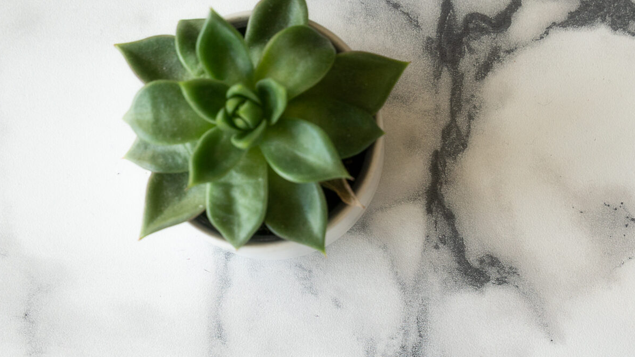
Question: Okay, the spot at (x=247, y=304) versus the pointed green leaf seen at (x=239, y=200): which one's closer to the camera?
Answer: pointed green leaf seen at (x=239, y=200)

Question: I need to know: is the green succulent plant over 20 cm from the camera?
Answer: Yep

Question: Work out whether the spot at (x=260, y=163) or the spot at (x=391, y=186) is the more distant one.
Answer: spot at (x=391, y=186)

